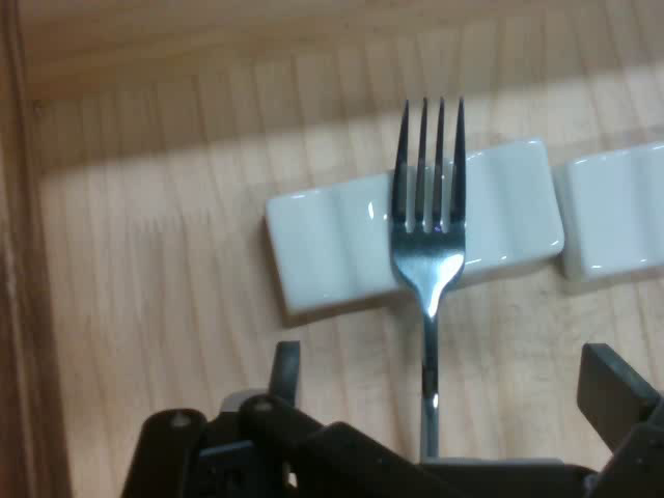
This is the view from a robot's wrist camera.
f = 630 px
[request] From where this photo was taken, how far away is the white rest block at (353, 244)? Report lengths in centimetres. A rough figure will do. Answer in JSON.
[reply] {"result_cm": 23}
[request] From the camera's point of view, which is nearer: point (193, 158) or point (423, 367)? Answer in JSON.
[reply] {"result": "point (423, 367)"}
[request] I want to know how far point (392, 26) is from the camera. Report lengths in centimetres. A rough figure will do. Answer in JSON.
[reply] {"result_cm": 26}
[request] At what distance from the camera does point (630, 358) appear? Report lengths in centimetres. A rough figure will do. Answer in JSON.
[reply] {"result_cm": 24}
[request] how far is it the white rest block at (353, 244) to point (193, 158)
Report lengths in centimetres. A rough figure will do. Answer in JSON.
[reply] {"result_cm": 8}
